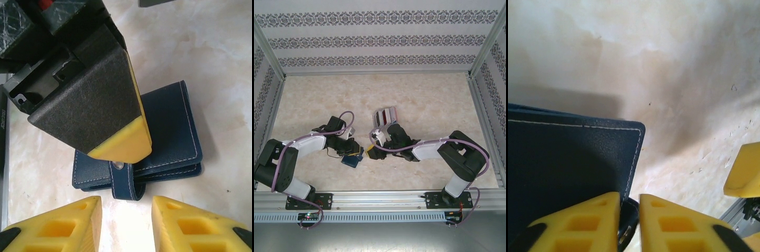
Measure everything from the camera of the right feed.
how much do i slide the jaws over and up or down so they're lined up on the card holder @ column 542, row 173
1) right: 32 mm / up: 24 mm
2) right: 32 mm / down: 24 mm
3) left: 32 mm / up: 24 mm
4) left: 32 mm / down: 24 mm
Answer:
3
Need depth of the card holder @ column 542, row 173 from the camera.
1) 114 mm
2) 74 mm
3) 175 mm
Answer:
2
